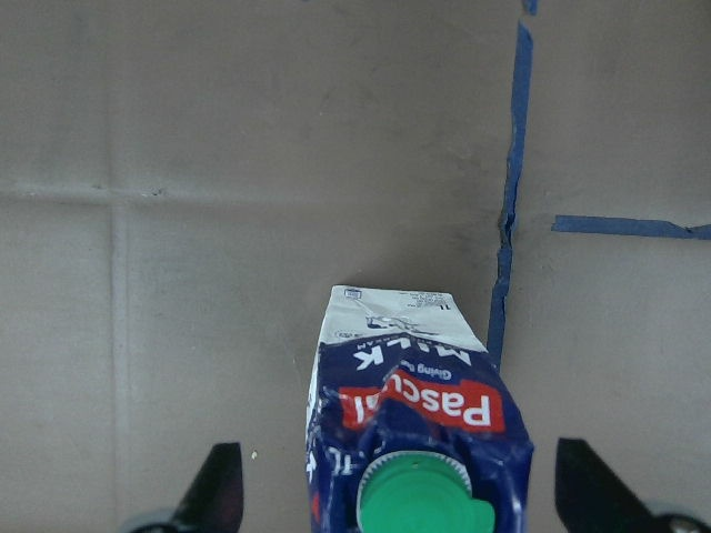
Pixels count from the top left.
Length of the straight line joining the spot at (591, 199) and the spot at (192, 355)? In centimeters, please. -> ~26.4cm
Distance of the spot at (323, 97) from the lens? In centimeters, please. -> ~30.0cm
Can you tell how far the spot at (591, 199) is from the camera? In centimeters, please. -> ~31.1cm
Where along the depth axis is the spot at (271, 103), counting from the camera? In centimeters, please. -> ~30.0cm
